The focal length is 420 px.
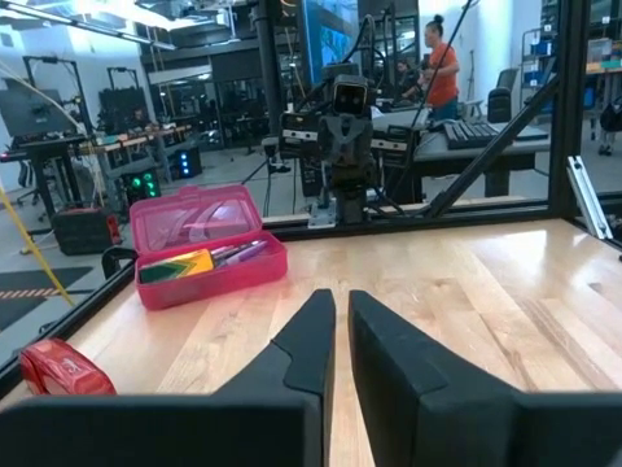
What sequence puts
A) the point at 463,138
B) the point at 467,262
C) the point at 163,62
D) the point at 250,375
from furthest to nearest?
1. the point at 163,62
2. the point at 463,138
3. the point at 467,262
4. the point at 250,375

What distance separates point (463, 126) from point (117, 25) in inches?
181.27

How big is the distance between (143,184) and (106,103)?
923 mm

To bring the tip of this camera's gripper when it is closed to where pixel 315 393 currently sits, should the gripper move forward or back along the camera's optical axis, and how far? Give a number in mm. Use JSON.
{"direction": "back", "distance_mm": 51}

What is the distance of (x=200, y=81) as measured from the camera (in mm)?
4720

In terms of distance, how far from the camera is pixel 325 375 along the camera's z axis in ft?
0.22

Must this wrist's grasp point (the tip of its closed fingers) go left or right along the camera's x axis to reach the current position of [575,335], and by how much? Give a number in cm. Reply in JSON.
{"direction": "right", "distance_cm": 24.4}

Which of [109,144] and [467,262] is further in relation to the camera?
[109,144]

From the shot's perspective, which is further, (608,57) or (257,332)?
(608,57)

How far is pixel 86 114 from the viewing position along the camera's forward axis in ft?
12.99

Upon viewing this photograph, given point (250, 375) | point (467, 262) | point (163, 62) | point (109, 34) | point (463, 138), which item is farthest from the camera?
point (163, 62)

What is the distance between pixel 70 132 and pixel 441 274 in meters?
4.12

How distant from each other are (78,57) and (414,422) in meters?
5.50

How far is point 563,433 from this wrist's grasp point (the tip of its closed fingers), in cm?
7.5

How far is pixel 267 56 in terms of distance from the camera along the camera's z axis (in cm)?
114.6

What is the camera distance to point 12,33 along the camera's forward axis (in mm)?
4323

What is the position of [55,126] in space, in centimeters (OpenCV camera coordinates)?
(-230.4, -96.2, 371.5)

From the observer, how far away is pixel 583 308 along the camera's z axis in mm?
443

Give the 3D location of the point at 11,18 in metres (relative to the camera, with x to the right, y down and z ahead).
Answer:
(-3.147, -2.249, 4.317)

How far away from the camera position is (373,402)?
82 mm

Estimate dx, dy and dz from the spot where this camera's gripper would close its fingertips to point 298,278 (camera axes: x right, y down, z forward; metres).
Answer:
(-0.026, 0.044, 0.492)

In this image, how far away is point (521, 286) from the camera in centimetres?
50.5

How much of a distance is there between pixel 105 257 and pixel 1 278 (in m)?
3.23

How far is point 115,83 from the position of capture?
4.69 metres

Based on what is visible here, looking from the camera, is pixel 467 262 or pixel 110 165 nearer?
pixel 467 262

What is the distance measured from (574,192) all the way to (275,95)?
79.1 centimetres

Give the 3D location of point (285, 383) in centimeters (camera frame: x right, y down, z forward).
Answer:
(-0.4, 2.2, 6.1)
